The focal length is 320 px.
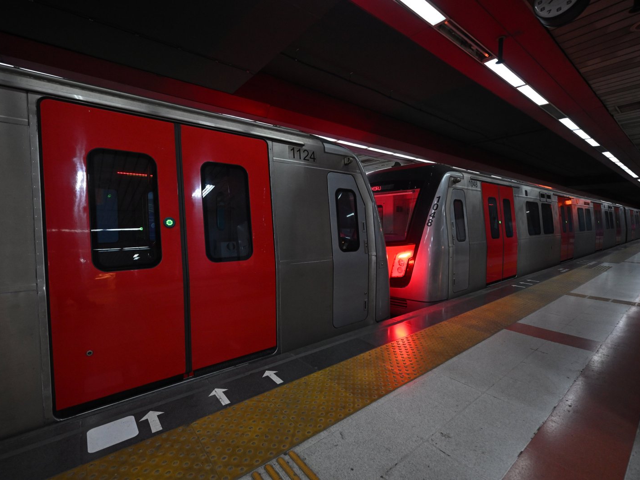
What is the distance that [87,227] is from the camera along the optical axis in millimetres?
2203

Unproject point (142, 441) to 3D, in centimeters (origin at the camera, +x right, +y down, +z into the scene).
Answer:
(-111, 126, 200)

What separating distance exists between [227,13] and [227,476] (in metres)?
4.39

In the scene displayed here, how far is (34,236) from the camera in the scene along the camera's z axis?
2.01 metres

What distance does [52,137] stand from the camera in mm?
2102

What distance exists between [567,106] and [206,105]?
23.5 ft

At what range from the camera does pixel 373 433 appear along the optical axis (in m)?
2.11

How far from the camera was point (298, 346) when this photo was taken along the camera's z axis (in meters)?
3.39

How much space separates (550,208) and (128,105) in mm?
11383

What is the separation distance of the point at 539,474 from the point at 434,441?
0.57 meters

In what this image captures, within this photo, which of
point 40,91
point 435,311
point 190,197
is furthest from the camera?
point 435,311

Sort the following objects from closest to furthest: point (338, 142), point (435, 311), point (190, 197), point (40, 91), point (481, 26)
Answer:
point (40, 91)
point (190, 197)
point (481, 26)
point (435, 311)
point (338, 142)

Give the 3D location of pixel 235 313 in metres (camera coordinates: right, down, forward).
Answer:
(-0.76, 0.66, 2.88)

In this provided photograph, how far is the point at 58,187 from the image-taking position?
211 centimetres

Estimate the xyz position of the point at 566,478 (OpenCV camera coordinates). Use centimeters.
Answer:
(136, 132, 177)

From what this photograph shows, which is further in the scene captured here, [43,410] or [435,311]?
[435,311]

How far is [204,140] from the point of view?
276 centimetres

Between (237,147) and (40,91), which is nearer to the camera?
(40,91)

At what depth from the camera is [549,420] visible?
2.29 meters

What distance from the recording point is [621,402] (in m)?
2.51

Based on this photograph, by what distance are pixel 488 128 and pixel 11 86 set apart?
407 inches

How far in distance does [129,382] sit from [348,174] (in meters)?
2.98

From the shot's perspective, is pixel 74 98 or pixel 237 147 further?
pixel 237 147
